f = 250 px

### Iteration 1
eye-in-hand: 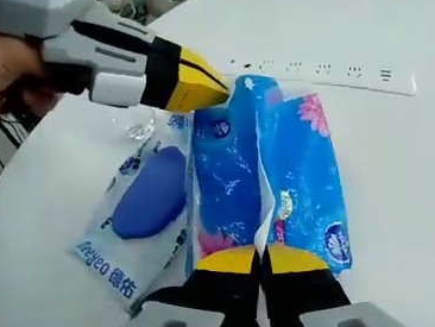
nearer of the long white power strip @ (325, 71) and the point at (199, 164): point at (199, 164)
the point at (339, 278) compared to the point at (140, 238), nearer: point at (339, 278)
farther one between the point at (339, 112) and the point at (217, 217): point at (339, 112)

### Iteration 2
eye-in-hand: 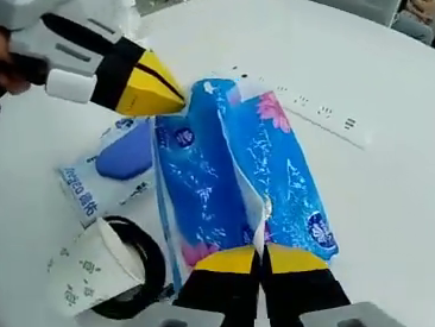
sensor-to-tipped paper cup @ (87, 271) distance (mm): 169
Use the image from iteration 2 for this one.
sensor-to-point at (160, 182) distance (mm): 170
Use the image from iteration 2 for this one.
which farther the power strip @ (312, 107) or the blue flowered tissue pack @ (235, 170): power strip

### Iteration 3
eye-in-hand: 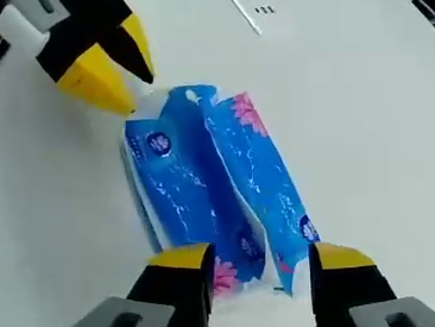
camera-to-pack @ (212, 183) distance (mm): 160
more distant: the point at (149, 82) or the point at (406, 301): point at (149, 82)
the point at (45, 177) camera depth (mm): 166
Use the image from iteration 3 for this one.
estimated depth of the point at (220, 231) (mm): 158

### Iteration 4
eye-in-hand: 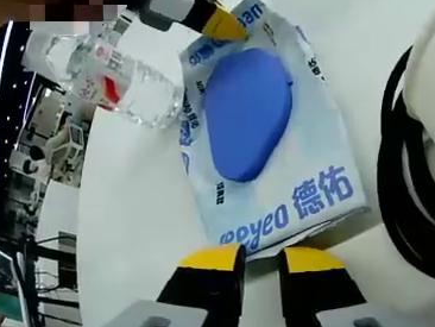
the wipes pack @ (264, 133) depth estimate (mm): 153
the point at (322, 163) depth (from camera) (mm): 121
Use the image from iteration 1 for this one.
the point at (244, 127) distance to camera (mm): 153

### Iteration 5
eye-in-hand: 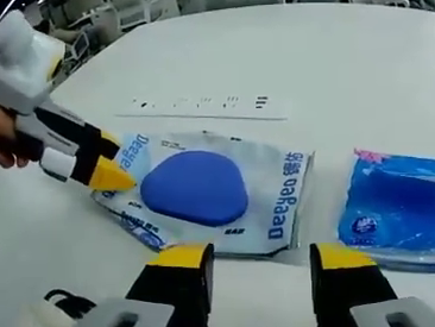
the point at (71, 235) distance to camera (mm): 261
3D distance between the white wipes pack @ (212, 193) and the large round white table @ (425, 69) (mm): 400
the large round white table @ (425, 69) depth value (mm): 293
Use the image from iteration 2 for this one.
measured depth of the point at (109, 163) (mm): 313
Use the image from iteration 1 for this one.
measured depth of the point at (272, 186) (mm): 143

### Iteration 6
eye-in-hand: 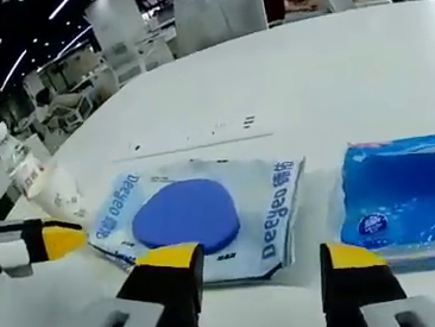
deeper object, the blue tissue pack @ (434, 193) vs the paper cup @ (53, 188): paper cup
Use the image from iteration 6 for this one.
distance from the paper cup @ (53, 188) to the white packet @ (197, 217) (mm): 193
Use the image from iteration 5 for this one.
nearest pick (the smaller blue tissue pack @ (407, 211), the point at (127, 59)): smaller blue tissue pack @ (407, 211)
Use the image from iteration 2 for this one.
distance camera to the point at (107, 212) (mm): 271
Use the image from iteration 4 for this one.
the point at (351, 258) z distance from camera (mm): 108
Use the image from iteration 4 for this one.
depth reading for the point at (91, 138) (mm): 629
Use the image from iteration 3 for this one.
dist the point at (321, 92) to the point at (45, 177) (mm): 275
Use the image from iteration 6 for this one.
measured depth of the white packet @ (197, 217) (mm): 215
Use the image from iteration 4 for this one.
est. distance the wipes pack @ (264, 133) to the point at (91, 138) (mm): 610
